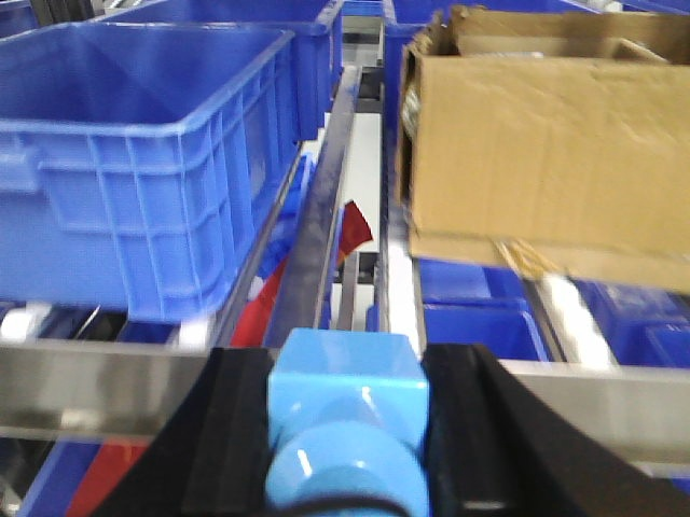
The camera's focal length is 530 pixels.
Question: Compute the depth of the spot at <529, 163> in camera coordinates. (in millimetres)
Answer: roughly 459mm

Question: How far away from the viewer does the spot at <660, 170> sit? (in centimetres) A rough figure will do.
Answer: roughly 44cm

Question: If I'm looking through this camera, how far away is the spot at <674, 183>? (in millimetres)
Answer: roughly 441mm

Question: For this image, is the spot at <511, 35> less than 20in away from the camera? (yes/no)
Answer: no

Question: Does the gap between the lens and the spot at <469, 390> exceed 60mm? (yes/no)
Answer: yes

